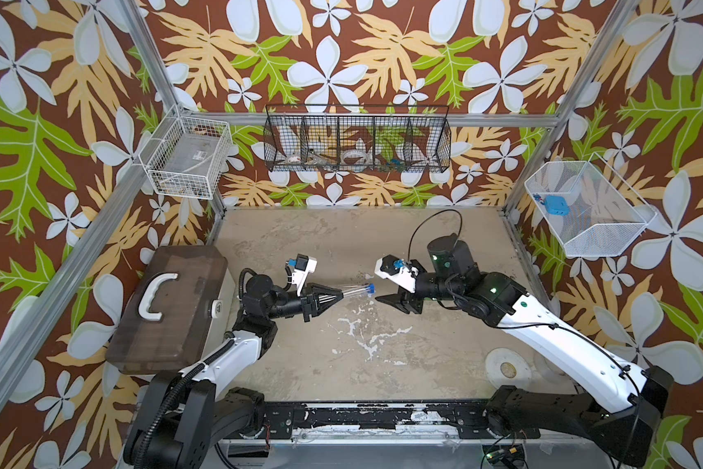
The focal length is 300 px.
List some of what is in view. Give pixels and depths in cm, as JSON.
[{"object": "black wire basket", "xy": [303, 138], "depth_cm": 98.8}, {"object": "black base rail", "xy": [293, 420], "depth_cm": 75.8}, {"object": "white tape roll", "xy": [503, 366], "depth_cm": 83.8}, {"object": "white mesh basket", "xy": [593, 212], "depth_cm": 82.3}, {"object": "white wire basket", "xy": [186, 157], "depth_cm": 87.2}, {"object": "blue object in basket", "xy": [555, 205], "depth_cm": 87.1}]
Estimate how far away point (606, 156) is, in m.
0.788
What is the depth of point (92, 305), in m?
0.645
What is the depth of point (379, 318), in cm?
93.3
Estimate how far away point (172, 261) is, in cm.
87.0
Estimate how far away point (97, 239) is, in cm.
61.9
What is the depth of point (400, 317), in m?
0.938
